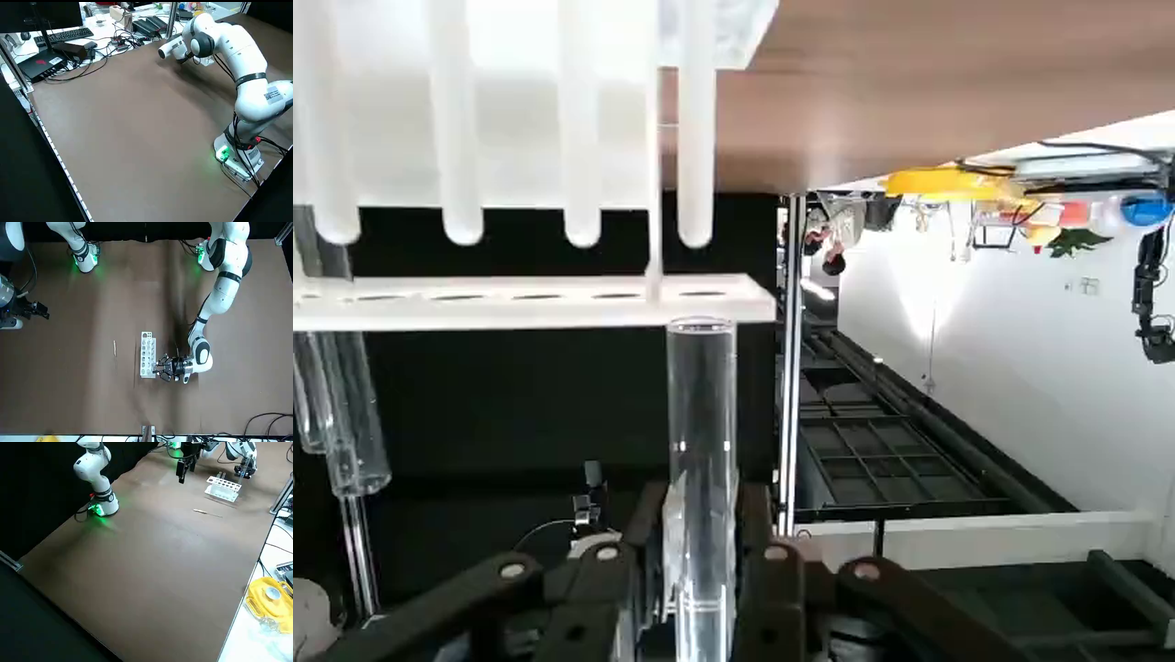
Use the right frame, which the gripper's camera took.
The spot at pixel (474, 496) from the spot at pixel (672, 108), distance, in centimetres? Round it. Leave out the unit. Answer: 139
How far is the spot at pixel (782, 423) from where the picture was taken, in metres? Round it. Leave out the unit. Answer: 1.44
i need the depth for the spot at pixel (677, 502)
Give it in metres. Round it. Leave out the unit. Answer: 0.14
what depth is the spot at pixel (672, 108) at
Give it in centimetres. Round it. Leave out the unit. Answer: 32
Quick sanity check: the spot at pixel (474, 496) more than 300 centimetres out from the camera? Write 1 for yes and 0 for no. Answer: 0
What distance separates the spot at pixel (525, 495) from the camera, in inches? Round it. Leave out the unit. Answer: 56
